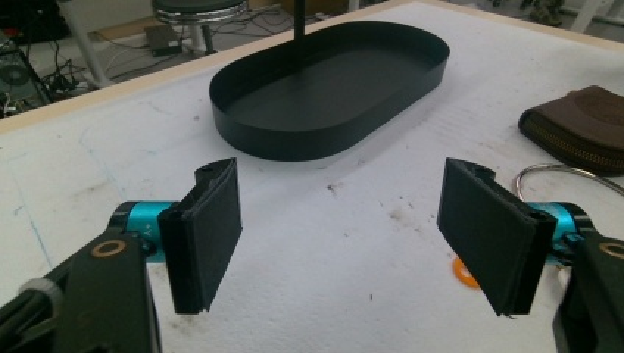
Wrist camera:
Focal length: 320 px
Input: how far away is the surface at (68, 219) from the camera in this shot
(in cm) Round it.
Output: I'd say 21 centimeters.
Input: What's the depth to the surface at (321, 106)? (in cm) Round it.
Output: Close to 33 centimeters.
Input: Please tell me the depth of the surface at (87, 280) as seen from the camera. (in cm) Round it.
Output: That's 6 centimeters.
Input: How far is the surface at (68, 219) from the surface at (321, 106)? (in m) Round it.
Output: Close to 0.23 meters.
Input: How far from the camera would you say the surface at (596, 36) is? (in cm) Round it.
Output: 225 centimeters, roughly.
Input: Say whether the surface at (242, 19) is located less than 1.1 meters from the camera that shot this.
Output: no
